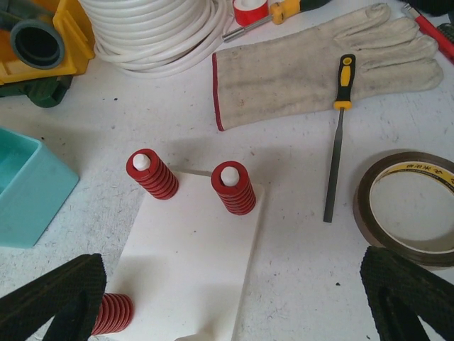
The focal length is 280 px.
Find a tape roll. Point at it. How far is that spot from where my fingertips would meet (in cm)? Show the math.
Where the fingertips would meet: pixel (227, 264), depth ≈ 9.6 cm
Tape roll: pixel (250, 11), depth ≈ 37.6 cm
Ahead = object depth - fingertip depth = 37.6 - 9.6 = 28.0 cm
Right of the fingertips ≈ 3.4 cm
Down from the fingertips ≈ -25.1 cm
Straight-line distance = sqrt(ahead^2 + right^2 + down^2) = sqrt(28.0^2 + 3.4^2 + (-25.1)^2) = 37.8 cm
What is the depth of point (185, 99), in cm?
35.4
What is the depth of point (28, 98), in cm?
41.7
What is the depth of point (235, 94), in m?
0.319
